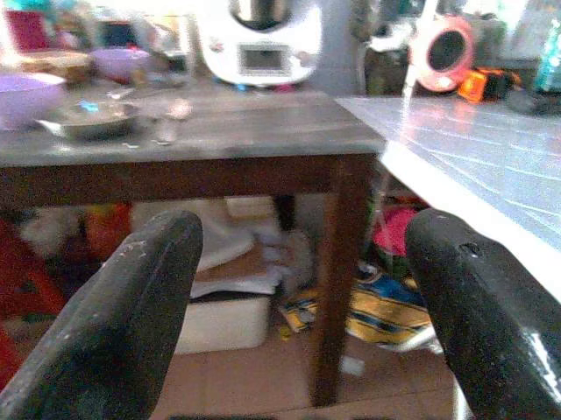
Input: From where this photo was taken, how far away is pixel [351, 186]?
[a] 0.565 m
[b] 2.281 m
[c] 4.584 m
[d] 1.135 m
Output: a
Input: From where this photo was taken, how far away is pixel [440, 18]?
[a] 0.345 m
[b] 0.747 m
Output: b
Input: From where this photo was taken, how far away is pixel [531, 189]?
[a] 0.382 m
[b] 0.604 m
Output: a
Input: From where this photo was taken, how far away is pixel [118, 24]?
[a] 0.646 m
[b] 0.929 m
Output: b
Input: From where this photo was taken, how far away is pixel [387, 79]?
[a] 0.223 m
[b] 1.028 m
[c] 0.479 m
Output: b
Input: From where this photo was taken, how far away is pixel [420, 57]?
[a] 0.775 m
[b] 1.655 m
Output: a
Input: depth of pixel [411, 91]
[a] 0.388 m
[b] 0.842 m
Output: b
